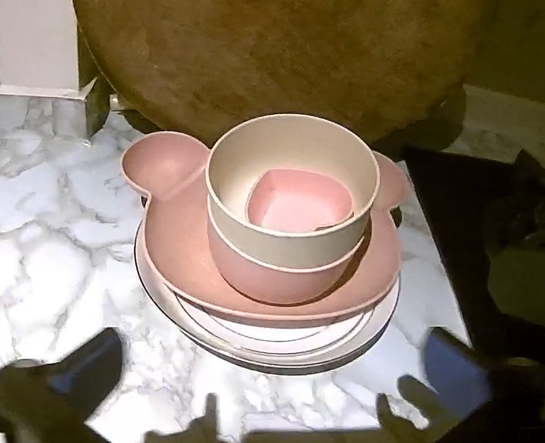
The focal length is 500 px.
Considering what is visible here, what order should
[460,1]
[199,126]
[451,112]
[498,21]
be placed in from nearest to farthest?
[460,1] → [199,126] → [498,21] → [451,112]

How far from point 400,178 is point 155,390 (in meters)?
0.266

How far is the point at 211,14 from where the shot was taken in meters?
0.393

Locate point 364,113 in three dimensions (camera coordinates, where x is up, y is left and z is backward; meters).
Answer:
(0.104, -0.089, -0.465)

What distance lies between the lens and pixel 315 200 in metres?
0.354

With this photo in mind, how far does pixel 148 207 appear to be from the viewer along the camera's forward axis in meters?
0.356

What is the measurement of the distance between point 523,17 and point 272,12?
37.1 cm

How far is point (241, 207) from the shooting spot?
0.334 m

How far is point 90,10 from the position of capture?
38.2 centimetres

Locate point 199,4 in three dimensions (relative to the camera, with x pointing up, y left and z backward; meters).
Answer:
(0.182, 0.061, -0.387)

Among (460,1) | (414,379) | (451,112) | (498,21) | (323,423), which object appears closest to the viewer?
(323,423)

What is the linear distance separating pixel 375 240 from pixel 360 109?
144 mm

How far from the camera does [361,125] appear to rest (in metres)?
0.475

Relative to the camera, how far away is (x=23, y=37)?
416mm

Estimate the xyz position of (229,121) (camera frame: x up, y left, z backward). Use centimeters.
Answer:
(9.6, 4.1, -47.0)

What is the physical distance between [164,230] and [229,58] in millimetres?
170

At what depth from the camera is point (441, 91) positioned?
44.7cm

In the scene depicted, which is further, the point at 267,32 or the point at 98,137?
the point at 98,137

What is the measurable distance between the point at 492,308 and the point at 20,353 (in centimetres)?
37.5

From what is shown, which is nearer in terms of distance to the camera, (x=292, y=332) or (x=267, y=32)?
(x=292, y=332)

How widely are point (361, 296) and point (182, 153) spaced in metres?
0.185

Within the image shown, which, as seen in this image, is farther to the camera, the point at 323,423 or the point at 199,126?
the point at 199,126

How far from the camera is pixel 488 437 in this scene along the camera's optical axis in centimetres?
7.1
